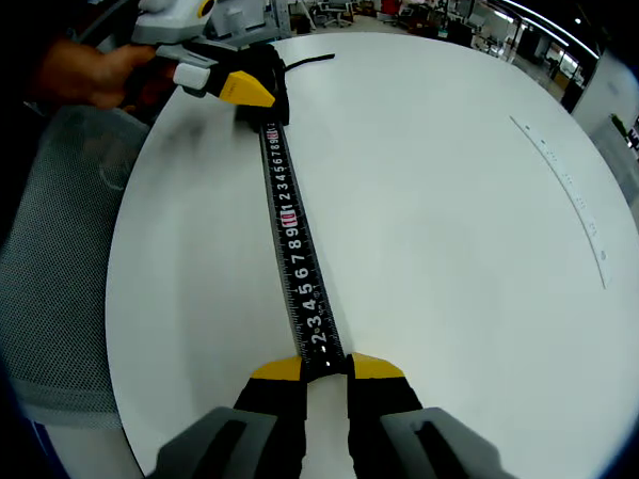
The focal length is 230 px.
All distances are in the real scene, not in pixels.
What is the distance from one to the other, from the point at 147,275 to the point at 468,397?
10.50 inches

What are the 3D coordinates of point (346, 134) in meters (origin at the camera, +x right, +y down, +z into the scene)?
(0.024, -0.100, 0.199)

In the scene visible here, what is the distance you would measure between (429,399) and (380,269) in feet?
0.308

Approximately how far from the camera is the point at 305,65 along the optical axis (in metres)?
0.289

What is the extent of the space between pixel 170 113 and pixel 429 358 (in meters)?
0.470

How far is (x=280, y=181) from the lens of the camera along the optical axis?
6.28 inches

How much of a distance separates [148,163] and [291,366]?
0.297 metres

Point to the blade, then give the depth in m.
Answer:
[294, 274], 0.127 m

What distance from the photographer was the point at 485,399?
0.306ft

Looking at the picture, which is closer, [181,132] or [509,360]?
[509,360]

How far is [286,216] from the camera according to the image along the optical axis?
145mm

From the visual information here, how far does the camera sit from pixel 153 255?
0.162 m

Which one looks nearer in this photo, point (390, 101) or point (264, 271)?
point (264, 271)

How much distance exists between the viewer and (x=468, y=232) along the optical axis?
0.147 metres

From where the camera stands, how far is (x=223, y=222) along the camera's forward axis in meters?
0.168

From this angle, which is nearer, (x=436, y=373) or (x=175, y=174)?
(x=436, y=373)

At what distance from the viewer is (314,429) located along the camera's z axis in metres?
0.101

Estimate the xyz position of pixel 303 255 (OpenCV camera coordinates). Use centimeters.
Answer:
(-0.9, 0.9, 13.3)
